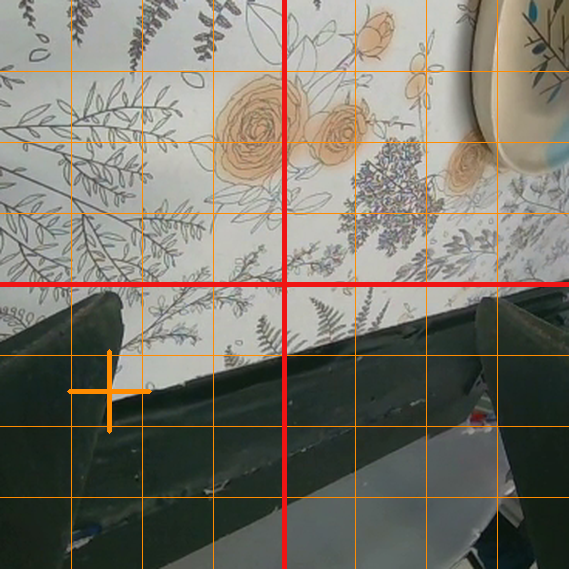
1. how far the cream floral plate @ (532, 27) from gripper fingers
19.9 centimetres.
